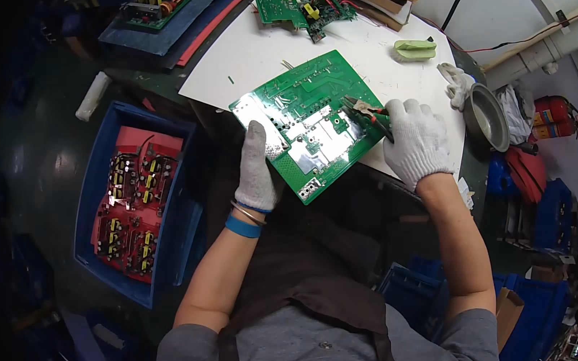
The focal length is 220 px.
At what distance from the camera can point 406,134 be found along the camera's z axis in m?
0.24

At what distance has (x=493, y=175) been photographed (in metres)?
0.95

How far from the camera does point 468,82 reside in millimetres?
412

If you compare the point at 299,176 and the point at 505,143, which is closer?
the point at 299,176

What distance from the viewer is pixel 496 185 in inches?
37.73

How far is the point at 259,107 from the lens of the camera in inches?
11.36

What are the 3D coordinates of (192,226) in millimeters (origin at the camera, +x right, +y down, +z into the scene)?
(-358, 162, 750)

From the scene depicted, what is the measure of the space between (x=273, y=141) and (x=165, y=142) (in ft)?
1.52

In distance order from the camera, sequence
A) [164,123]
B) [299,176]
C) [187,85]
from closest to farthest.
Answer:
[299,176]
[187,85]
[164,123]

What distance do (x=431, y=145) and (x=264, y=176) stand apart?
0.710 ft

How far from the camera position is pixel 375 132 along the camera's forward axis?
0.32m

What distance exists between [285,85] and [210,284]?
301mm

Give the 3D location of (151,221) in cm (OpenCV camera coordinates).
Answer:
(-41.4, 11.4, 55.7)

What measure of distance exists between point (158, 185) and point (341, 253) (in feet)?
1.75

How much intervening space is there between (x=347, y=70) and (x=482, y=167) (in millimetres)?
433

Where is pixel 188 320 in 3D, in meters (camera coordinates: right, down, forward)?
(-0.148, 0.189, 0.241)

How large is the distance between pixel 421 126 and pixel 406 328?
26.7 centimetres

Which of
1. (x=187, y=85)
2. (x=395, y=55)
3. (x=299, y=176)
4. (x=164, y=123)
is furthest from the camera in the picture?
(x=164, y=123)

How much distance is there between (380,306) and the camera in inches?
9.59

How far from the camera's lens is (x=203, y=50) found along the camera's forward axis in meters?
0.35

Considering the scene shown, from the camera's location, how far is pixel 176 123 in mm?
539

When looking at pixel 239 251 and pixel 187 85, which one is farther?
pixel 187 85
